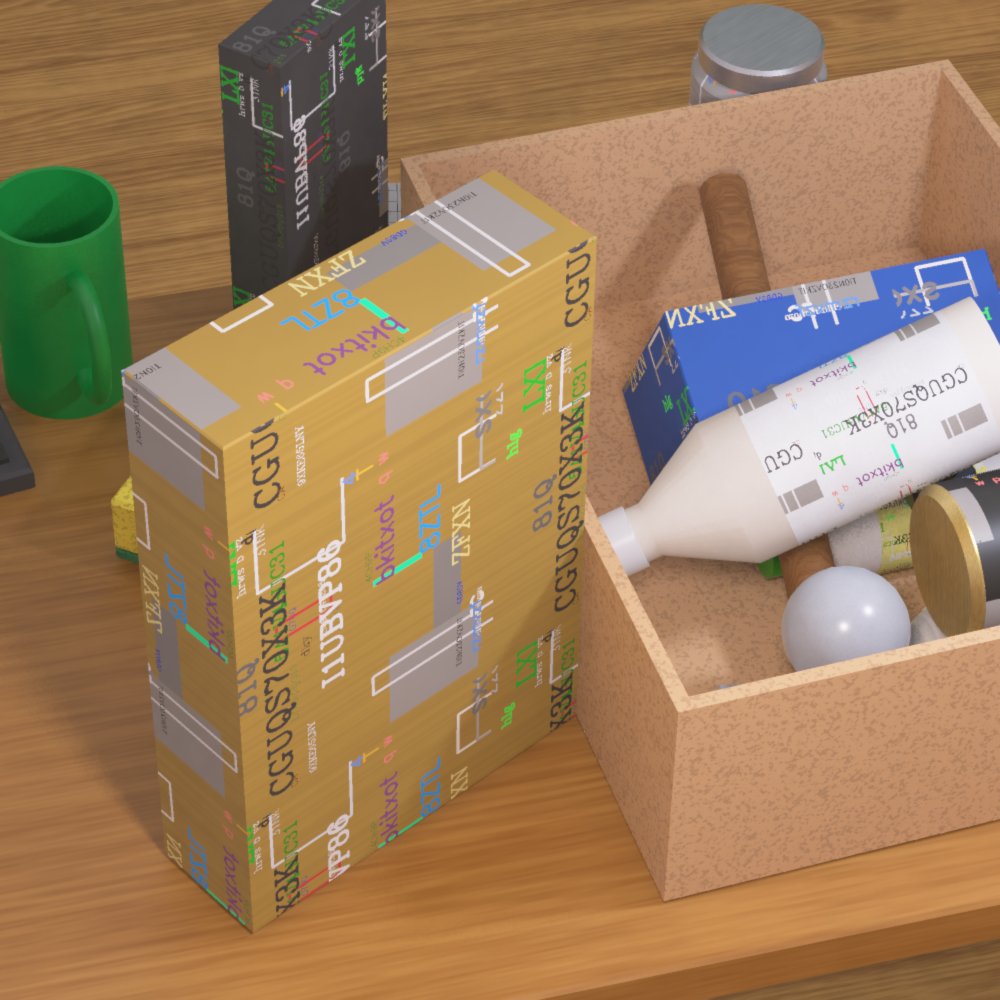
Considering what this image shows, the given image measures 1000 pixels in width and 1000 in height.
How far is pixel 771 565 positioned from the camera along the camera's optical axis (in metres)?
1.47

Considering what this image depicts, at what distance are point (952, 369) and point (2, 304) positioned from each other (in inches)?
19.38

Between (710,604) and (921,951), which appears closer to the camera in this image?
(921,951)

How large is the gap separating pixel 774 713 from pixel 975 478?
0.16m

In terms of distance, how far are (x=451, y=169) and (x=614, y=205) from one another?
9.8 cm

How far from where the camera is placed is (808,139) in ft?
5.30

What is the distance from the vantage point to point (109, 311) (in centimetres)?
155.2

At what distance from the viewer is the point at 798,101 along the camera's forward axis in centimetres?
159.5

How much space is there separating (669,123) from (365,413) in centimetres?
43.9

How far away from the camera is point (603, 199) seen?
1597 mm

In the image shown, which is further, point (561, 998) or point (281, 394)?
point (561, 998)

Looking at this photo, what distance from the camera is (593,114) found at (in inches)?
115.67

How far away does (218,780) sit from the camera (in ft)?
4.22

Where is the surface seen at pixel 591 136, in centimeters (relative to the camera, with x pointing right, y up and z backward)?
(4.7, 18.5, -156.7)

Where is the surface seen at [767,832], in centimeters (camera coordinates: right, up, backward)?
(11.6, -14.5, -134.0)

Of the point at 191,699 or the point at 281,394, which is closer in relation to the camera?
the point at 281,394

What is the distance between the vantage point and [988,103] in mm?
2960
